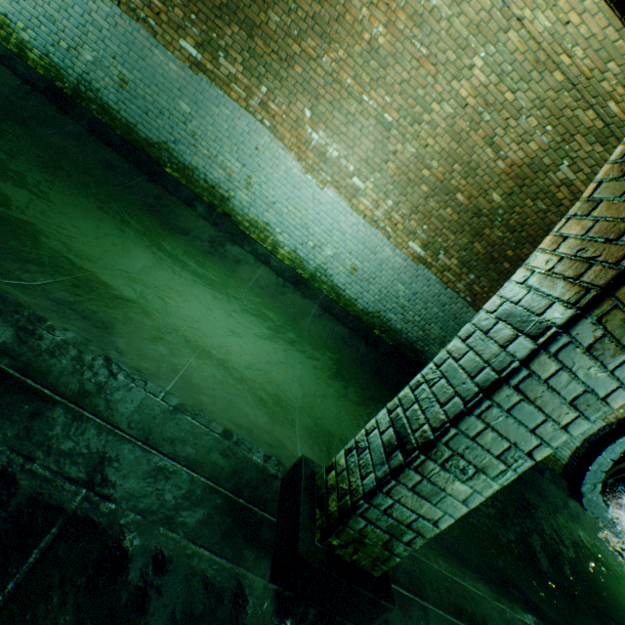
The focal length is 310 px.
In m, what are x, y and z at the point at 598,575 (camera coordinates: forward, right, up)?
(6.19, 5.66, -5.21)

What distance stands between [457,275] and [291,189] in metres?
3.59

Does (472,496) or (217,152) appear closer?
(472,496)

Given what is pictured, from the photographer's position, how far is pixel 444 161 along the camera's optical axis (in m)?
5.17

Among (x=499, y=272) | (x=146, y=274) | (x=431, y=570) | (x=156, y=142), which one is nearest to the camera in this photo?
(x=431, y=570)

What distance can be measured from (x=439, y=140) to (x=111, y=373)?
216 inches

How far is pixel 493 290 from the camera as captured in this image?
6207 mm

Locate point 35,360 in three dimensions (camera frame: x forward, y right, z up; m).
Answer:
(1.60, -1.42, -0.25)

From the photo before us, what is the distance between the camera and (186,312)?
3807mm

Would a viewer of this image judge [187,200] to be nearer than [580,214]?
No

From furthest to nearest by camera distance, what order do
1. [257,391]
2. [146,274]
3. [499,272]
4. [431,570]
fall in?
[499,272] > [146,274] > [257,391] > [431,570]

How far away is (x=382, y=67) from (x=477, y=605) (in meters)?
6.25

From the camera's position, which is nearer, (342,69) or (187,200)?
(342,69)

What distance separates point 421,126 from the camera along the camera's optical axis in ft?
16.3

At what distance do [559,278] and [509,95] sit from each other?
426 cm

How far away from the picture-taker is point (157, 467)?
1.58 meters

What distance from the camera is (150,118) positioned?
531 centimetres

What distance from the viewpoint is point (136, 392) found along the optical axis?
1850 millimetres

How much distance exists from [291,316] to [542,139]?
4.54 m

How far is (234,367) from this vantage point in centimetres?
335

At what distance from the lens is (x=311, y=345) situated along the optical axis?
17.4 feet

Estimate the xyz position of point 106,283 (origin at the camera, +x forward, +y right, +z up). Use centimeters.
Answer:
(303, -200, 28)

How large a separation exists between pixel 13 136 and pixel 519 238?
786cm
